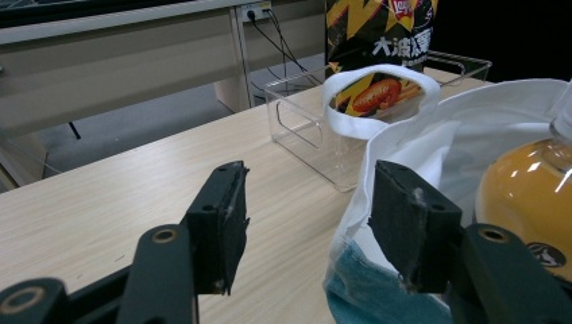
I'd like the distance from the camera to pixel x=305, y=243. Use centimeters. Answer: 26.2 cm.
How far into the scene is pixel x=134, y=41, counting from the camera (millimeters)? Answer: 1286 mm.
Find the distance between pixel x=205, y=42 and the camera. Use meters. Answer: 1.453 m.
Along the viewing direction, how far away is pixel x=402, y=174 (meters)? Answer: 0.081 m.
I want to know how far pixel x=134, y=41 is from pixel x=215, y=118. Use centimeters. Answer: 72.3 cm.
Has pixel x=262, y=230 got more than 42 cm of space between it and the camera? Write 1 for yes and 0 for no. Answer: 0
